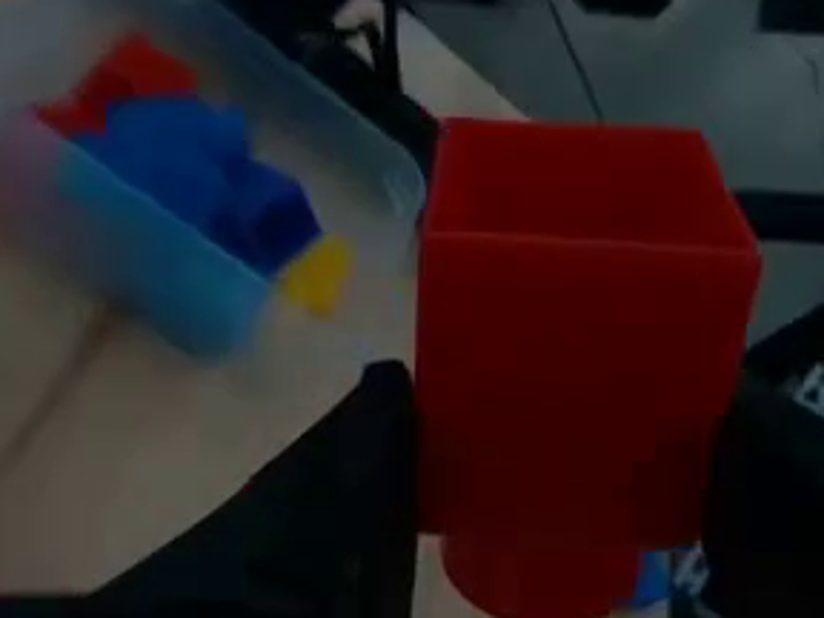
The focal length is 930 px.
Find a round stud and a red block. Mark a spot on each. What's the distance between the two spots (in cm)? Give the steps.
Round stud: at (530, 573), depth ≈ 10.6 cm
Red block: at (582, 316), depth ≈ 8.7 cm
Offset across the image ≈ 3.1 cm
Depth offset = 10.6 - 8.7 = 1.9 cm
Total distance = sqrt(offset across the image^2 + depth offset^2) = sqrt(3.1^2 + 1.9^2) = 3.6 cm
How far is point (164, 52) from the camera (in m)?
0.457
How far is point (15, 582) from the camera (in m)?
0.301
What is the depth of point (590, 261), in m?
0.085
